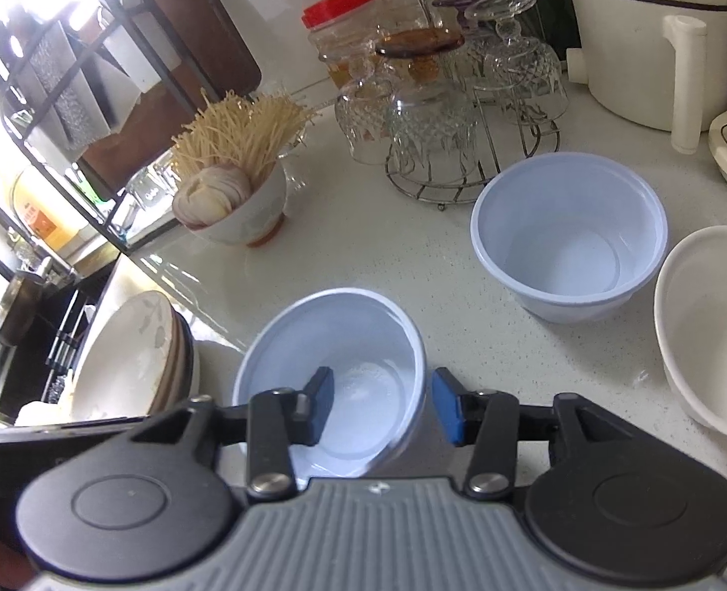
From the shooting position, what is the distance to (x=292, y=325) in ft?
0.673

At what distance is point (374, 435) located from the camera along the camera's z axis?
0.210m

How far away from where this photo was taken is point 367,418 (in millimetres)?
219

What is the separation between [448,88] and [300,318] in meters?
0.180

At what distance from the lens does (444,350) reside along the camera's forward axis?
22.7cm

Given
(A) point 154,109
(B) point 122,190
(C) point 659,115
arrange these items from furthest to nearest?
(B) point 122,190, (A) point 154,109, (C) point 659,115

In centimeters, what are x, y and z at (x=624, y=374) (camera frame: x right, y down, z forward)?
(14.5, 4.6, 16.6)

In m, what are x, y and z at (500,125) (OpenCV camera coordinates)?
(0.134, -0.168, 0.320)

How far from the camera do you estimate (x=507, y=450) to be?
6.5cm

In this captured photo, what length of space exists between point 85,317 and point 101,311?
29.3 centimetres

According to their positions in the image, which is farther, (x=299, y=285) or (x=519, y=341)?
(x=299, y=285)

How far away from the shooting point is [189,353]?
0.275m

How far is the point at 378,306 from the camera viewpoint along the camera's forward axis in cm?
18.4

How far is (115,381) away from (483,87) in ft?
1.461

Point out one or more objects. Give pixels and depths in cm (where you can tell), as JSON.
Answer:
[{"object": "white bowl", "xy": [720, 329]}, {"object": "pale blue plastic bowl", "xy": [355, 357], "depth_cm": 22.8}]

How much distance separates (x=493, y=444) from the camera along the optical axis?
6.8 centimetres

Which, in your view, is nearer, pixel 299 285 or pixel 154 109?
pixel 299 285

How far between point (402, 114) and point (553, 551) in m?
0.261
